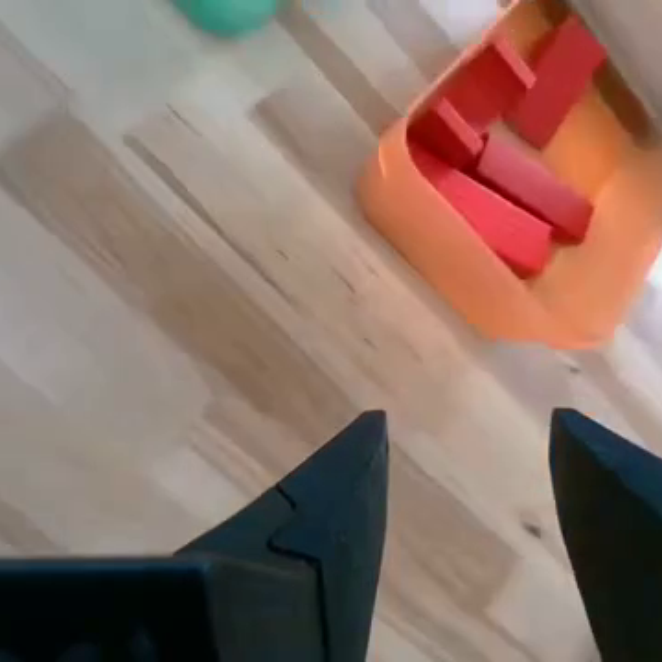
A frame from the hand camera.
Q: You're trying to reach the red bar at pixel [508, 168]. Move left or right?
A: To grasp the red bar at pixel [508, 168], the jaws have to slide right.
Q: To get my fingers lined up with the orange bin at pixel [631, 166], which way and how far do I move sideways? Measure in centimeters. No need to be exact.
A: The off-center distance of the orange bin at pixel [631, 166] from the gripper centerline is 12 centimeters to the right.
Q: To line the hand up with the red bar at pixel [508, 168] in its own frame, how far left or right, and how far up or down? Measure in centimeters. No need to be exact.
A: To center the red bar at pixel [508, 168] on the tool axis, the gripper moves 3 centimeters to the right and 3 centimeters up.
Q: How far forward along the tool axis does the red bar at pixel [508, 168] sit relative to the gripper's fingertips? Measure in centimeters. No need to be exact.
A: The fingertips would draw even with the red bar at pixel [508, 168] after a forward move of 21 centimeters.
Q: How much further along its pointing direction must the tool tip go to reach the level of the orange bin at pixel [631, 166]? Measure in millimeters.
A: Moving straight along its axis, the tool tip reaches the level of the orange bin at pixel [631, 166] after 277 millimeters.
